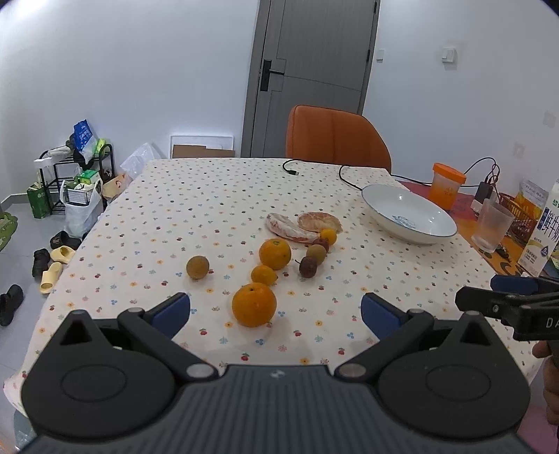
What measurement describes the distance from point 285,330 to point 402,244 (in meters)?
0.277

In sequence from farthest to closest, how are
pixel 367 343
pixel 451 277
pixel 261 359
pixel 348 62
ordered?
pixel 348 62 > pixel 451 277 > pixel 367 343 > pixel 261 359

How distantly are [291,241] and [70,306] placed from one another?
30.3cm

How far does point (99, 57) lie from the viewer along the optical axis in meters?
1.208

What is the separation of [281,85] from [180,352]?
1885mm

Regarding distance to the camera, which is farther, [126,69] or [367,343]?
[126,69]

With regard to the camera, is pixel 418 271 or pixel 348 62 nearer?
pixel 418 271

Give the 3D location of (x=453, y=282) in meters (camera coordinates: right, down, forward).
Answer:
(0.275, 0.076, 0.333)

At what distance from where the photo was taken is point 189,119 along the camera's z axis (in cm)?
163.9

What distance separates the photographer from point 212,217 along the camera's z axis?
40.4 centimetres

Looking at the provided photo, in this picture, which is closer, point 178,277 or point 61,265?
point 178,277

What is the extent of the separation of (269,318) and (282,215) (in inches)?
8.17

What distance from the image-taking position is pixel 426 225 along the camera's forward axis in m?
0.475

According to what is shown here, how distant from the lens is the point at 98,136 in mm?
1524

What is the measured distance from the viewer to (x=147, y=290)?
10.07 inches

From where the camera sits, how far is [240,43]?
4.624 ft

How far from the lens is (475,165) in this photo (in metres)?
0.868

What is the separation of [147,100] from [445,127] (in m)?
1.854

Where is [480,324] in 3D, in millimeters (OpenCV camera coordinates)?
(74, 33, 68)

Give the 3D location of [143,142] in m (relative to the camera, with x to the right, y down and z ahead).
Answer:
(-0.982, -0.668, 1.646)

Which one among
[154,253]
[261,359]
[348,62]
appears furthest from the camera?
[348,62]

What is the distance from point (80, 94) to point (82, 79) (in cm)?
11.6

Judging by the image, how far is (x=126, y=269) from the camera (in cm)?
27.4
